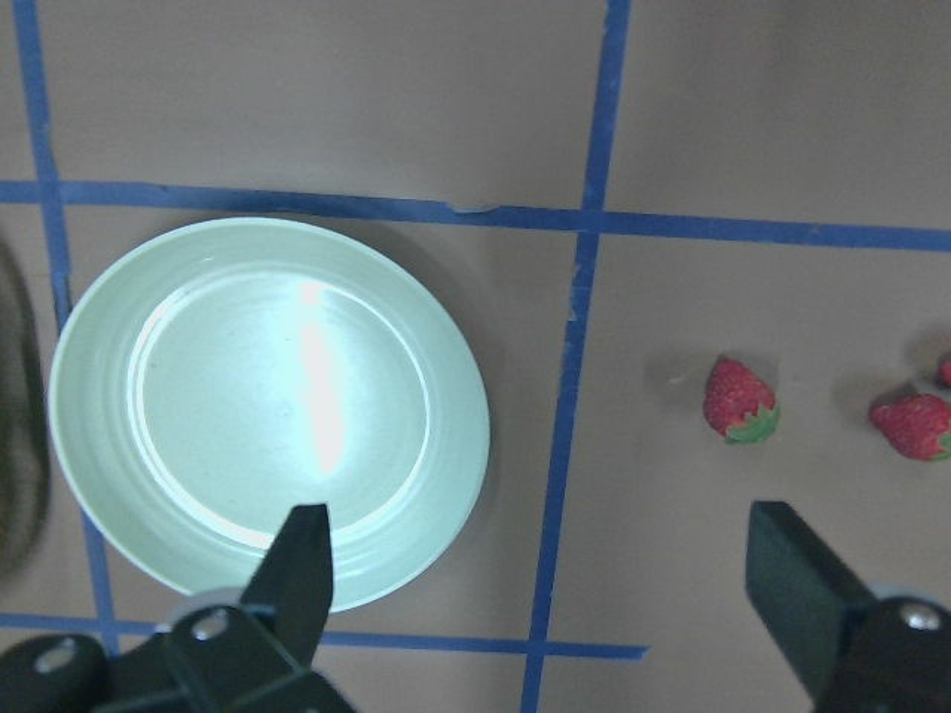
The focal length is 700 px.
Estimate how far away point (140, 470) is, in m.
0.335
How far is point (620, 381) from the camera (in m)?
0.332
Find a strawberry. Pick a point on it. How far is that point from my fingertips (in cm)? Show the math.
Where the fingertips would meet: at (537, 523), depth: about 15.9 cm
Strawberry: at (740, 409), depth: about 30.7 cm
Ahead = object depth - fingertip depth = 30.7 - 15.9 = 14.8 cm
Right of the fingertips: about 10.1 cm
Down from the fingertips: about -1.4 cm
Total distance = sqrt(ahead^2 + right^2 + down^2) = sqrt(14.8^2 + 10.1^2 + (-1.4)^2) = 18.0 cm
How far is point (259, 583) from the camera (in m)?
0.112
